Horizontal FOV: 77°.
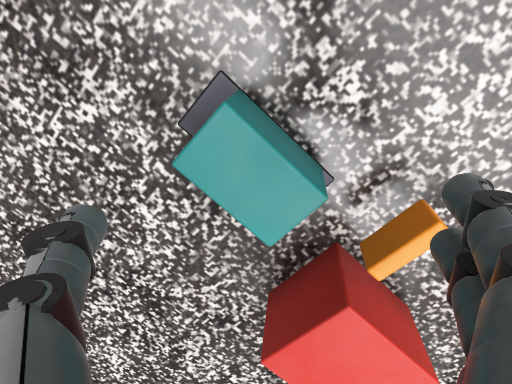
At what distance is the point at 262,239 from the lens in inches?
7.82

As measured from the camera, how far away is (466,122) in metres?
0.204

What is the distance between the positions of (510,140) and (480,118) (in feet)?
0.085

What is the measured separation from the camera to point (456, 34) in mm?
185

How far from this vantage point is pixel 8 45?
21.8 cm

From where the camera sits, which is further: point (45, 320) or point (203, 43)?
point (203, 43)

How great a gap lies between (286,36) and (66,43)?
0.480 feet

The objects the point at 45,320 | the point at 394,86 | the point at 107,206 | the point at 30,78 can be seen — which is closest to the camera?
the point at 45,320

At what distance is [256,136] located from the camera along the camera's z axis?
171 mm

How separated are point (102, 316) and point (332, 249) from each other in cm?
24.2

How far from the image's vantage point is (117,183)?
255mm

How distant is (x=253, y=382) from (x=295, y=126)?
0.277 meters

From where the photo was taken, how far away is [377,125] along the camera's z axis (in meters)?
0.212

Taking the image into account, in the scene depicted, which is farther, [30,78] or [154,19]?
[30,78]

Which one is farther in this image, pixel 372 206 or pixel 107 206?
pixel 107 206

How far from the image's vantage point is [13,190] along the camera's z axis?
10.62 inches

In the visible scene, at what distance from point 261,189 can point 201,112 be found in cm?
7.6

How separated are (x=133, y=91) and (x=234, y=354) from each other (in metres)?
0.264

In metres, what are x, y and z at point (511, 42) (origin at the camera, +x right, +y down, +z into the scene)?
(0.147, -0.086, 0.183)

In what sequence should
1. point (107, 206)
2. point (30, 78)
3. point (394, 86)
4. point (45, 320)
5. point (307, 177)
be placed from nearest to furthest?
point (45, 320)
point (307, 177)
point (394, 86)
point (30, 78)
point (107, 206)

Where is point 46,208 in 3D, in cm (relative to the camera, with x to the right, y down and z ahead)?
(-18.0, 1.4, 27.4)

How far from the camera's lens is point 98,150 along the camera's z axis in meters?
0.244

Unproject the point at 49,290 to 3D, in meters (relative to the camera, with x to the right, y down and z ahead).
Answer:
(-0.051, 0.024, 0.078)
